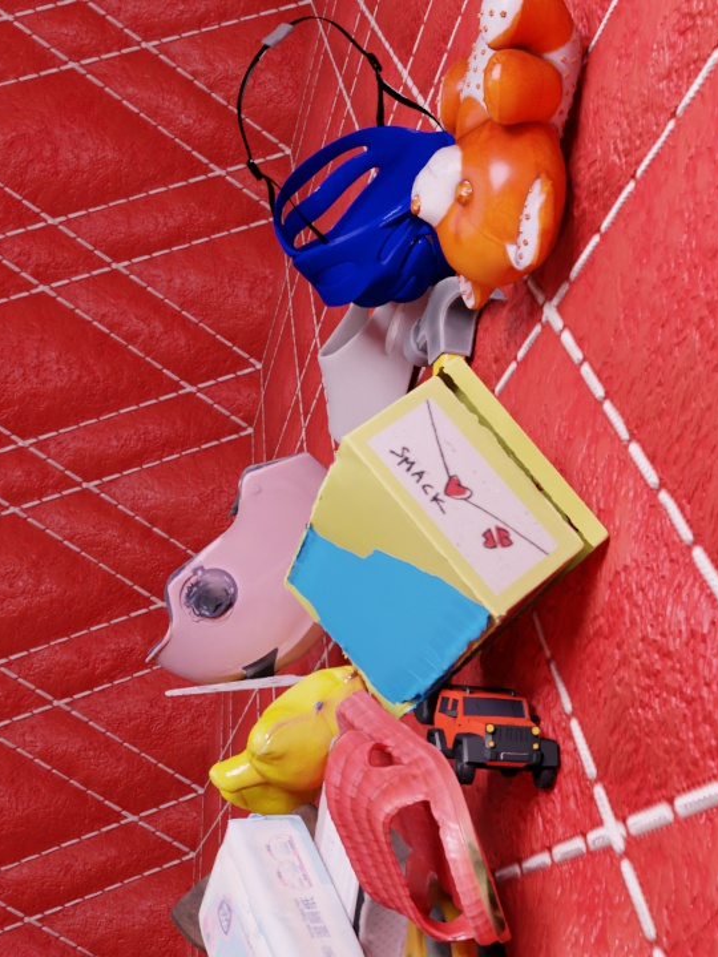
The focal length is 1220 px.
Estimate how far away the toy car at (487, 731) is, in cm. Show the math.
Edges: (428, 742), (557, 742)
Actual size ~ 6.8 cm
Size in the image = 557 - 428 = 129 px
Depth = focal length * actual size / size in the image = 1220 * 6.8 / 129 = 64.3 cm
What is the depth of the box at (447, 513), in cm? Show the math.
Edges: (319, 622), (534, 442)
Actual size ~ 15.5 cm
Size in the image = sqrt((534 - 319)**2 + (622 - 442)**2) = 280 px
Depth = focal length * actual size / size in the image = 1220 * 15.5 / 280 = 67.5 cm
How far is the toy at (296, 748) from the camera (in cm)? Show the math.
Edges: (358, 672), (235, 806)
Actual size ~ 16.8 cm
Size in the image = sqrt((358 - 235)**2 + (806 - 672)**2) = 182 px
Depth = focal length * actual size / size in the image = 1220 * 16.8 / 182 = 112.6 cm
